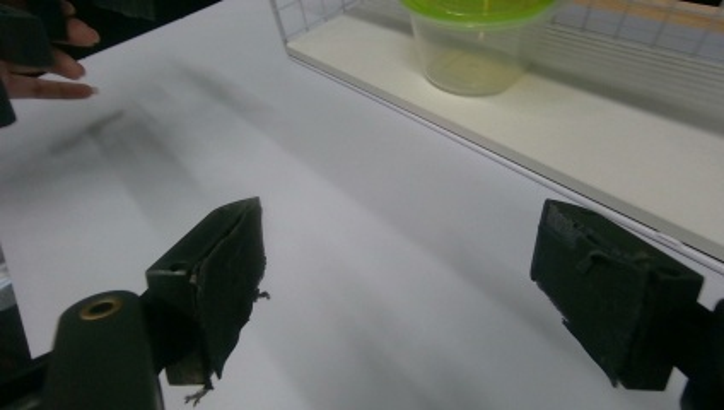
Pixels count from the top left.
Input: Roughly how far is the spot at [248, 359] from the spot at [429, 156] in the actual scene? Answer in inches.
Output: Around 6.5 in.
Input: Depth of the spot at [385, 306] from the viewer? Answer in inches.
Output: Around 7.4 in.
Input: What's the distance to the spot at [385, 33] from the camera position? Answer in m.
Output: Around 0.346 m.
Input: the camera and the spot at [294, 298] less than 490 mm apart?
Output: Yes.
